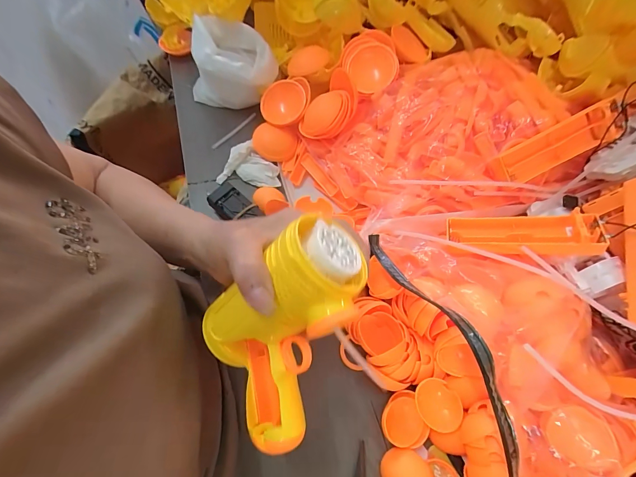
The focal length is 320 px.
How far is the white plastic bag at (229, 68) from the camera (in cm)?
42.5
